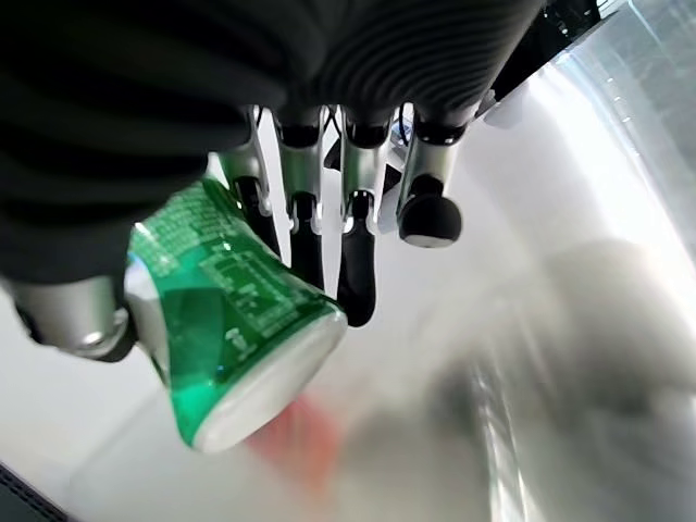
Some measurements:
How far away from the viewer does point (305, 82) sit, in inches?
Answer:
2.7 inches
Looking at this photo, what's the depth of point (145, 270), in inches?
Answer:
4.2 inches
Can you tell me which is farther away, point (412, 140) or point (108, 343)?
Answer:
point (412, 140)
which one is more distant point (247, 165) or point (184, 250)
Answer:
point (247, 165)
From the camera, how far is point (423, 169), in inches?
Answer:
4.3 inches
